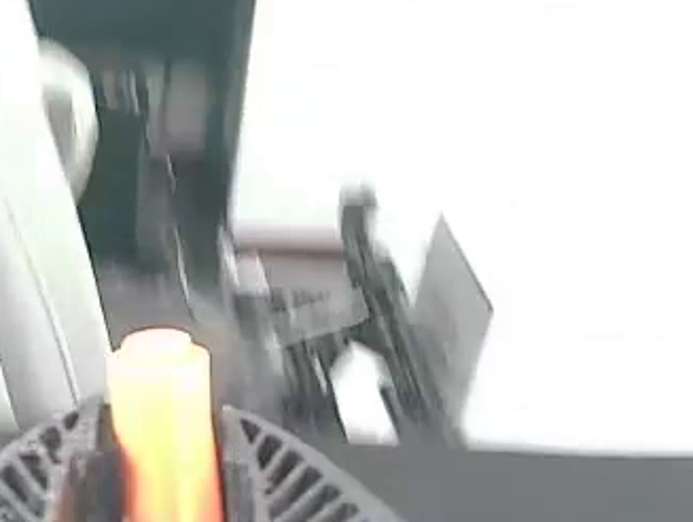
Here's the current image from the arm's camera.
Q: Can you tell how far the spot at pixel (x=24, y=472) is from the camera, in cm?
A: roughly 10.8 cm
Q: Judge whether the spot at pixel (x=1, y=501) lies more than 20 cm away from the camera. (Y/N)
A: N
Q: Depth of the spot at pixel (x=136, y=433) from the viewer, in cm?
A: roughly 12.3 cm
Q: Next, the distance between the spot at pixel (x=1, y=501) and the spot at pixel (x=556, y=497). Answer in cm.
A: roughly 43.2 cm
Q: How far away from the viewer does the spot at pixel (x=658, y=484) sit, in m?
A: roughly 0.518 m
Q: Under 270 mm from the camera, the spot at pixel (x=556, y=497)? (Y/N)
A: N
